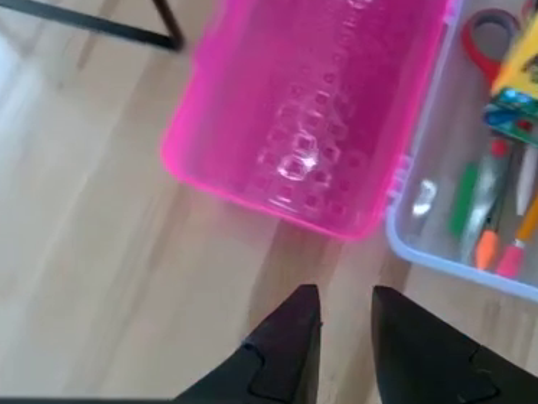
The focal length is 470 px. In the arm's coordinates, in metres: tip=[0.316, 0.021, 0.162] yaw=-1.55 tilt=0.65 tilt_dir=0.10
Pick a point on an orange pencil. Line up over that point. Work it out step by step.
Orange pencil: at (514, 254)
Going straight down, the gripper lands at: (347, 348)
Offset right in the image ≈ 0.101 m
Offset up in the image ≈ 0.054 m
Image right, in the arm's axes = (cos(yaw), sin(yaw)) = (cos(-1.55), sin(-1.55)) = (0.021, -1.000)
Image up, in the arm's axes = (-sin(yaw), cos(yaw)) = (1.000, 0.021)
Move = offset right × image right + offset up × image up = 0.101 × (0.021, -1.000) + 0.054 × (1.000, 0.021) = (0.056, -0.100) m
Target = tip + move = (0.316, 0.021) + (0.056, -0.100) = (0.372, -0.079) m
Distance to move = √(0.056² + (-0.100)²) = 0.115 m
Lined up already (within 0.02 m)? 0.115 ≥ 0.02, so no
